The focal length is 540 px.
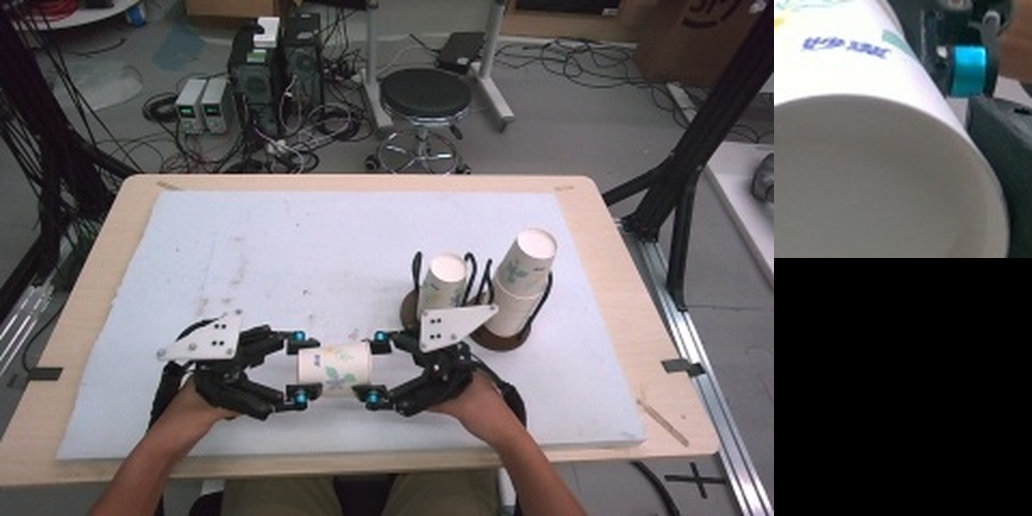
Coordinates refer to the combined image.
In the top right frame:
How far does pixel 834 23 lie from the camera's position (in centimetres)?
10.0

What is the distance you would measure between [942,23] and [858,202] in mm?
105

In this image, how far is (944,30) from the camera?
0.17m

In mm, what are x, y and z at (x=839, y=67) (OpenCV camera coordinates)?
(-10, -9, 80)

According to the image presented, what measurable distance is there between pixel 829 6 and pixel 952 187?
51 mm

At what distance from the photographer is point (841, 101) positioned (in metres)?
0.07

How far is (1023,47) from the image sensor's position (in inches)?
14.11

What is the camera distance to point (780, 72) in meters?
0.08

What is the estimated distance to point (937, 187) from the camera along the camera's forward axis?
0.262ft

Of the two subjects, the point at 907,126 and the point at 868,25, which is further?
the point at 868,25

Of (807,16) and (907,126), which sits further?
(807,16)

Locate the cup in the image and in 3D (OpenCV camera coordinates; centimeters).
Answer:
[831, 202], at (-1.0, 1.1, 7.8)

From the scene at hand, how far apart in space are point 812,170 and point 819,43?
25mm

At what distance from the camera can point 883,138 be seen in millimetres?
75

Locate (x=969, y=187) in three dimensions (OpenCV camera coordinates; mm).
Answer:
(9, 8, 80)

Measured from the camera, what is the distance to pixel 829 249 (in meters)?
0.08

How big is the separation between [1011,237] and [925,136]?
0.03 meters
